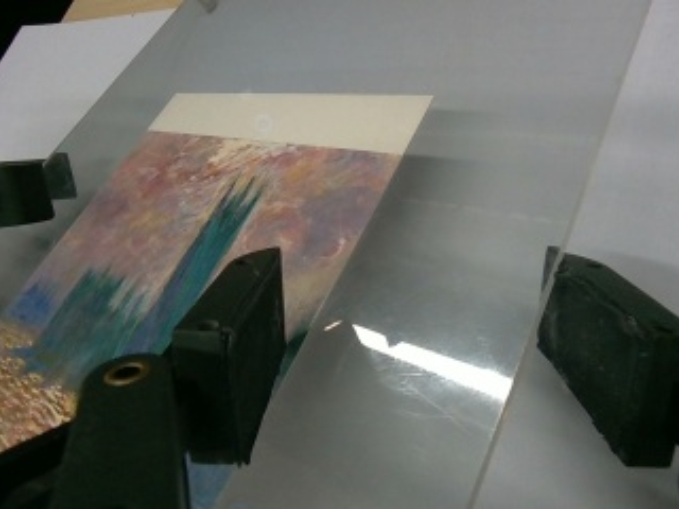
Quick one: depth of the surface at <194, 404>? Looking through the camera, the surface at <194, 404> is about 7 centimetres away.
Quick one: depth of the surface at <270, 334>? Looking through the camera, the surface at <270, 334> is about 8 centimetres away.
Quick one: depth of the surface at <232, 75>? Looking through the camera, the surface at <232, 75> is about 24 centimetres away.
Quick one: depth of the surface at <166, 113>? Looking through the camera, the surface at <166, 113> is about 20 centimetres away.
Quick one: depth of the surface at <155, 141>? Looking through the camera, the surface at <155, 141> is about 19 centimetres away.
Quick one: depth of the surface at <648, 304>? Looking through the camera, the surface at <648, 304> is about 7 centimetres away.
